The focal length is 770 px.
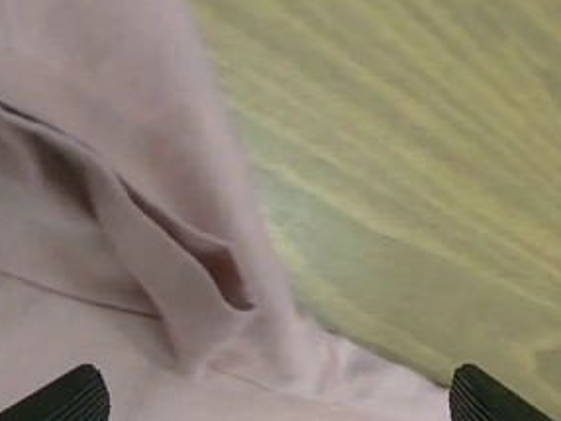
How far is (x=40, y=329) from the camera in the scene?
21.6cm

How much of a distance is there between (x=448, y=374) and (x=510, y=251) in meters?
0.06

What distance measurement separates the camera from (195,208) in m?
0.23

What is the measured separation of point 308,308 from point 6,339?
10.1 cm

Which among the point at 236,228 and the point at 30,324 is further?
the point at 236,228

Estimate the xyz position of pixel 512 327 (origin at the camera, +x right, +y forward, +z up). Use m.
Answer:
(0.101, 0.325, -0.051)

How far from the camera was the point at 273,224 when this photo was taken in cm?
24.9

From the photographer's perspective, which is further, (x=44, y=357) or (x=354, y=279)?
(x=354, y=279)

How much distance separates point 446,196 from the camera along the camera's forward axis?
28.6 centimetres

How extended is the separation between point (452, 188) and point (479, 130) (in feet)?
0.08

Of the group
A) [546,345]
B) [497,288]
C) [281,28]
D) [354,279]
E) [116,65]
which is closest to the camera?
[116,65]

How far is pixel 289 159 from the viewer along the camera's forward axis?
0.810ft

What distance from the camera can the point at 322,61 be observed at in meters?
0.24

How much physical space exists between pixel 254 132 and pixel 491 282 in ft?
0.43

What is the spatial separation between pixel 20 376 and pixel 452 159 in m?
0.17

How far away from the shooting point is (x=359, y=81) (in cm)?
25.4

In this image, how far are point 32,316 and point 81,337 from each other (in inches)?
0.63

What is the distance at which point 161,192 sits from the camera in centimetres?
22.6

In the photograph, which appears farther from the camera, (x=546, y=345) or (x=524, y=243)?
(x=546, y=345)

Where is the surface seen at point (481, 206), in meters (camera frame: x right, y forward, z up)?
(0.078, 0.296, 0.001)

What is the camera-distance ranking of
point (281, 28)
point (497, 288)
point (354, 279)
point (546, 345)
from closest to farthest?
point (281, 28)
point (354, 279)
point (497, 288)
point (546, 345)

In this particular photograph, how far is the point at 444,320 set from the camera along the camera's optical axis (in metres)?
0.30

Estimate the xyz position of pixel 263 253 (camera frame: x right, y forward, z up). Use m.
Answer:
(-0.005, 0.247, -0.014)
